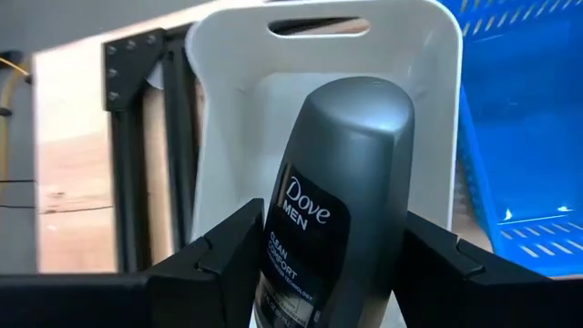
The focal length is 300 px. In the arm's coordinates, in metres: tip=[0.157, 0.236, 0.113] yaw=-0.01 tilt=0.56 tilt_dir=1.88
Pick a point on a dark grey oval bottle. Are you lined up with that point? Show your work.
Dark grey oval bottle: at (342, 200)
Where the gripper would land: (320, 217)
Gap right in the image ≈ 0.010 m
Gap up in the image ≈ 0.004 m
Image right, in the arm's axes = (cos(yaw), sin(yaw)) = (cos(-0.01), sin(-0.01)) = (1.000, -0.010)
Image up, in the arm's axes = (-sin(yaw), cos(yaw)) = (0.010, 1.000)
Move = gap right * image right + gap up * image up = 0.010 * (1.000, -0.010) + 0.004 * (0.010, 1.000) = (0.010, 0.004) m
New position = tip + move = (0.157, 0.236) + (0.010, 0.004) = (0.167, 0.240) m
Length of the move = sqrt(0.010^2 + 0.004^2) = 0.011 m
Lined up (within 0.02 m)? 0.011 < 0.02, so yes
